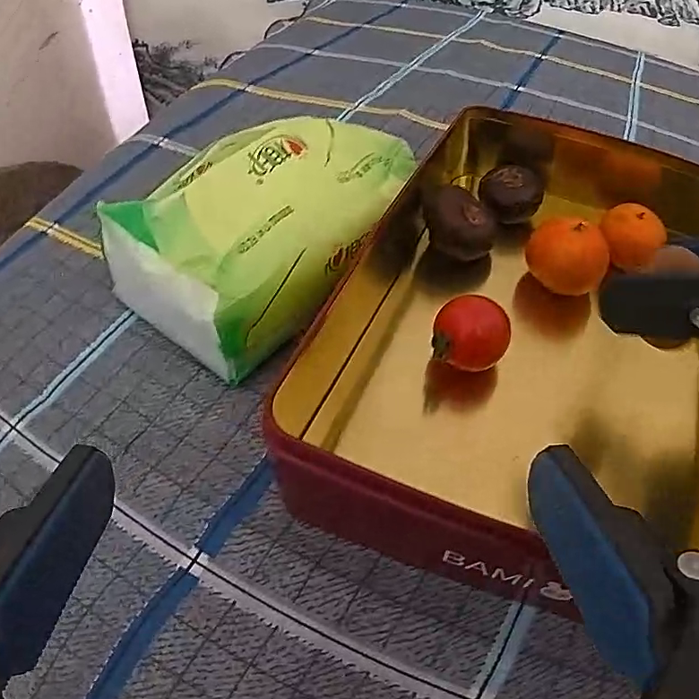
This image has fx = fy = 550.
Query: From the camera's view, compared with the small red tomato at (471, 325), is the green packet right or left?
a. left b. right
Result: a. left
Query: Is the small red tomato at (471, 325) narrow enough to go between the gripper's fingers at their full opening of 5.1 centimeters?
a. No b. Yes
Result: b. Yes
